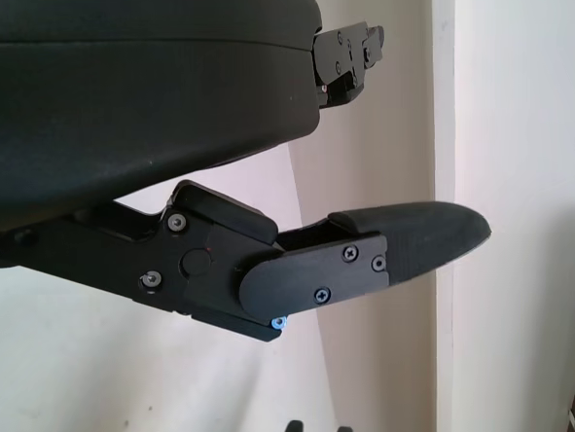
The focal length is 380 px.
Prompt: Distance, pixel (x=570, y=215) to pixel (x=94, y=405)? Measure in cm. A rough figure will do. Digits only.
Response: 60

Prompt: If I drew a straight line from pixel (x=11, y=297) to pixel (x=506, y=98), how long would it be? Measure in cm. A rough figure will do. Digits only.
Response: 53

Prompt: Can you tell how far pixel (x=506, y=98) is from the camera? Measure in cm. A rough figure will do. Digits only.
Response: 47

